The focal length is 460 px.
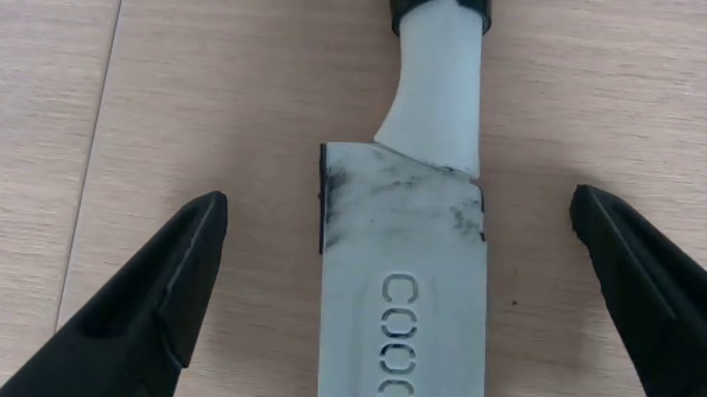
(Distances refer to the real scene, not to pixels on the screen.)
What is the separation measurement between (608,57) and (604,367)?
0.339 feet

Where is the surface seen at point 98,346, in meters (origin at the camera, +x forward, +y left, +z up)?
(0.072, 0.040, -0.023)

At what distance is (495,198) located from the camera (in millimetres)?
148

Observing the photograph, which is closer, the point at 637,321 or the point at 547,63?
the point at 637,321

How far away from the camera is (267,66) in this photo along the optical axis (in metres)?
0.165

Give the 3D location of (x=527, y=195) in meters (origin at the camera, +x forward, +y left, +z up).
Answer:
(0.148, -0.057, 0.001)

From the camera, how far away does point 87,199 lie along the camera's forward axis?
15.9cm

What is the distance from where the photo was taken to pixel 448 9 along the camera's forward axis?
0.440 feet

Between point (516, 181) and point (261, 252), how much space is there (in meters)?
0.087

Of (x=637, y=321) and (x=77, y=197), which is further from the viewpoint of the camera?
(x=77, y=197)

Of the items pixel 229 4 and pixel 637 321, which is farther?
pixel 229 4

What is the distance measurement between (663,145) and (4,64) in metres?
0.234

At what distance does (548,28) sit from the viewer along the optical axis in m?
0.159

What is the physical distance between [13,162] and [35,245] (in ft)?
0.104

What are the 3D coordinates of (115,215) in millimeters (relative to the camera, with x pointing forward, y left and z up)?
(157, 81, -6)

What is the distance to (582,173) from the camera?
0.149m

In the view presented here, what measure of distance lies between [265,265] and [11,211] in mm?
91

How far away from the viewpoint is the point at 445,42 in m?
0.132

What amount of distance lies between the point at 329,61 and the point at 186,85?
52mm

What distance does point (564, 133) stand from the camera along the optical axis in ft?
0.498

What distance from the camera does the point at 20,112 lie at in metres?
0.167
